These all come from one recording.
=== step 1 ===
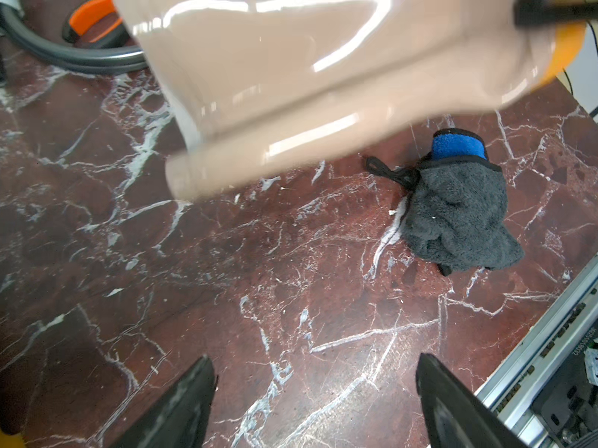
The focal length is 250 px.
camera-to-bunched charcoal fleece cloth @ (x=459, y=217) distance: 22.7 centimetres
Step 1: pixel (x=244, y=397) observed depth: 24.4 centimetres
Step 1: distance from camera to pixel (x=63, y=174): 27.6 centimetres
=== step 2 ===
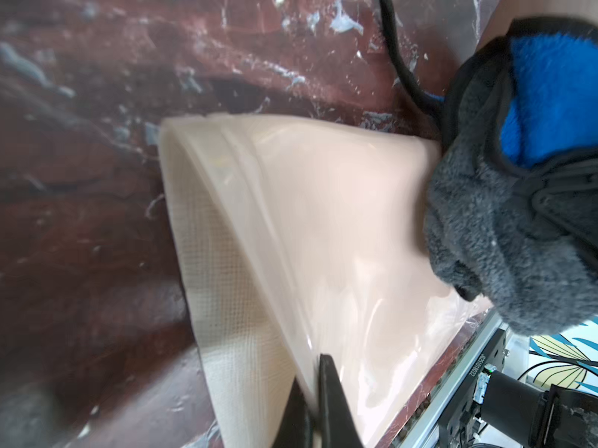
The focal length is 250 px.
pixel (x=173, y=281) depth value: 10.2 centimetres
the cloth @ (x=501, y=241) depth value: 11.3 centimetres
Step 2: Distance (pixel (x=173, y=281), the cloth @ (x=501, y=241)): 14.6 centimetres
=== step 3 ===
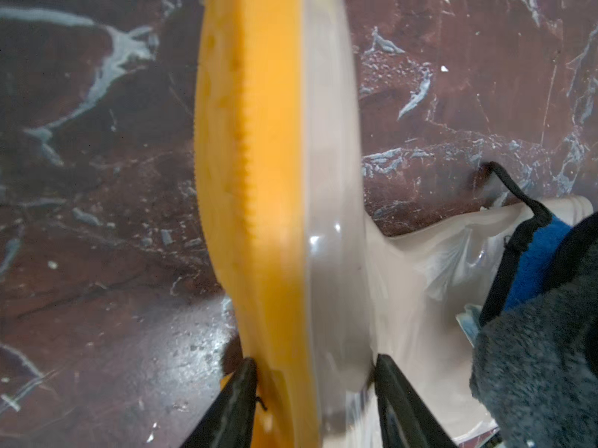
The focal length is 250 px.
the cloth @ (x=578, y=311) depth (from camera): 8.9 centimetres
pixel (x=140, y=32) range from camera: 11.2 centimetres
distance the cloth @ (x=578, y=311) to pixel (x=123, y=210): 19.1 centimetres
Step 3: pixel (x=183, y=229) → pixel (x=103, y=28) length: 8.5 centimetres
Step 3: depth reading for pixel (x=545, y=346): 9.3 centimetres
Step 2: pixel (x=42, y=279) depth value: 8.1 centimetres
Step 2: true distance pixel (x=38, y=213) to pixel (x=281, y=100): 9.5 centimetres
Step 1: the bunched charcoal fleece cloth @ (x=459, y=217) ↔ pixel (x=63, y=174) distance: 40.0 centimetres
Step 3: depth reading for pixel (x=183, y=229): 12.7 centimetres
